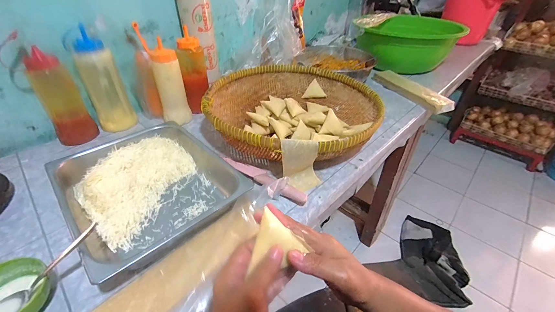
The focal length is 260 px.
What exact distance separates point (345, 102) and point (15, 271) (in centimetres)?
77.5

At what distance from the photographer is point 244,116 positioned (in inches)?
28.88

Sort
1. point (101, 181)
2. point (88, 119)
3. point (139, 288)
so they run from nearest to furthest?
point (139, 288)
point (101, 181)
point (88, 119)

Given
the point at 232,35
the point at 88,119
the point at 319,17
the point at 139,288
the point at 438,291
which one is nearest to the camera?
the point at 139,288

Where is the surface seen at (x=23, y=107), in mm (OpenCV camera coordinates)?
(-594, -115, 605)

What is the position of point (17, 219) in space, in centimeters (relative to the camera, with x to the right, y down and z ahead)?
(-46.9, 11.4, 46.7)

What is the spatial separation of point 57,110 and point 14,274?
39.9cm

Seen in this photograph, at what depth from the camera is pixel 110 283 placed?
0.374m

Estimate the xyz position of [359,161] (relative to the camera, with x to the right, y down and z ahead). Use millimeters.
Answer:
(193, 14, 609)

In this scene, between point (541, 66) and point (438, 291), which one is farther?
point (541, 66)

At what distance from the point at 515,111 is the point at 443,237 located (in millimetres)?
1093

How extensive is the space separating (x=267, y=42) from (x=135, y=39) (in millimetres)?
373

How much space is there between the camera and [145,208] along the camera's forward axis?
0.479 metres

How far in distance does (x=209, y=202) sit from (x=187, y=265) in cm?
13.7

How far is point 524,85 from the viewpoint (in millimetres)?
1586

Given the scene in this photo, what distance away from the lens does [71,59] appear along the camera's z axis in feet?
2.008

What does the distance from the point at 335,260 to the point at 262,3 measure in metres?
0.968

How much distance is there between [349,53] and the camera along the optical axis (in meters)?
1.050

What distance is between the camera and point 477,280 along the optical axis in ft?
3.750

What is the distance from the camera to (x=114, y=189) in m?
0.471

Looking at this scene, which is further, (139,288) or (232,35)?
(232,35)

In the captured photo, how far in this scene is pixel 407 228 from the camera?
1.338m

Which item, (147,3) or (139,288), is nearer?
(139,288)
